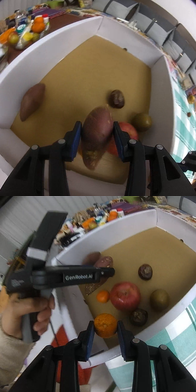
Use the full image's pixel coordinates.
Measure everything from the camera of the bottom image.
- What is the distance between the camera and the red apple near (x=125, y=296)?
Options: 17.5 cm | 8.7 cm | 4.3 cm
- 17.5 cm
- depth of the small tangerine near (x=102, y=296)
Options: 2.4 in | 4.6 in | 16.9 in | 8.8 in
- 8.8 in
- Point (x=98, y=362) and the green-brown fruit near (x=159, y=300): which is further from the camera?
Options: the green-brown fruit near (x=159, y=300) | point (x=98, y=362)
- the green-brown fruit near (x=159, y=300)
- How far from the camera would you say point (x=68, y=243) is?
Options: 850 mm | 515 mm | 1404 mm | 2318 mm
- 515 mm
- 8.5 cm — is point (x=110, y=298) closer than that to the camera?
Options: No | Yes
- No
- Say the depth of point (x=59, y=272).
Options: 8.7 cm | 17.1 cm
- 8.7 cm
